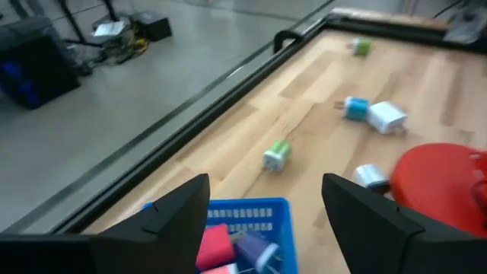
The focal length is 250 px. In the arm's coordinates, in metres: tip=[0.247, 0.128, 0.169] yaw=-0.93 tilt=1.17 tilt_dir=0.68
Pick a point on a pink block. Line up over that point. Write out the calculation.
Pink block: at (214, 245)
Where the gripper would land: below the image
Error right in the image ≈ -0.057 m
Error up in the image ≈ 0.041 m
Image right, in the arm's axes = (cos(yaw), sin(yaw)) = (cos(-0.93), sin(-0.93)) = (0.598, -0.802)
Image up, in the arm's axes = (-sin(yaw), cos(yaw)) = (0.802, 0.598)
Move = error right × image right + error up × image up = -0.057 × (0.598, -0.802) + 0.041 × (0.802, 0.598) = (-0.001, 0.070) m
Goal = tip + move = (0.247, 0.128) + (-0.001, 0.070) = (0.246, 0.198) m
Length of the move = √((-0.001)² + 0.070²) = 0.070 m
Lined up to begin with (within 0.02 m)? 0.070 ≥ 0.02, so no
